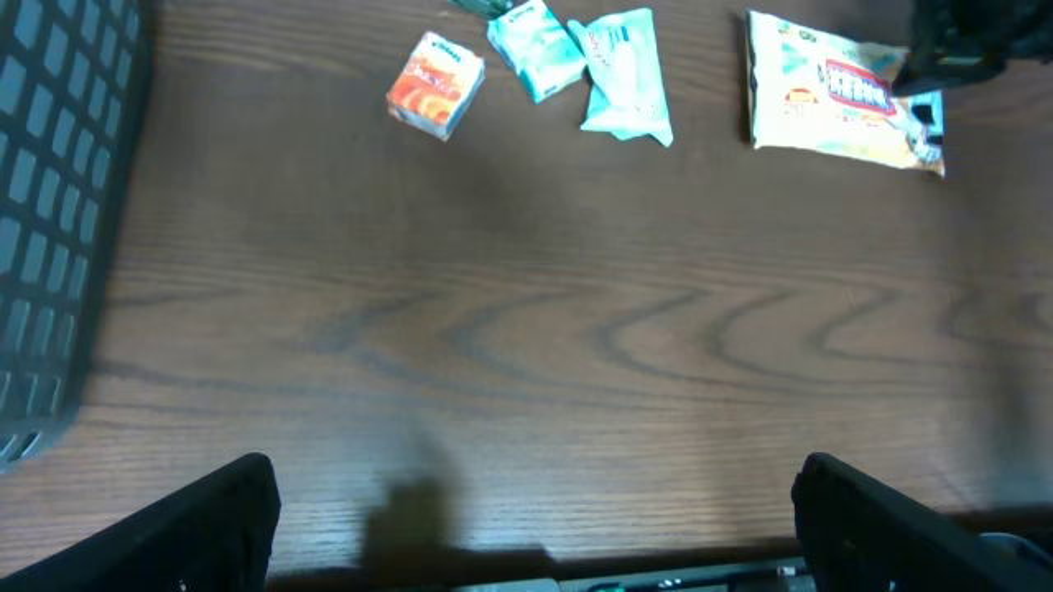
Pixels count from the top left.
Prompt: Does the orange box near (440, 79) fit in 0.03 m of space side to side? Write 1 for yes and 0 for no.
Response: 0

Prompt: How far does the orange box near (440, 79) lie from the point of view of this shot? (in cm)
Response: 41.8

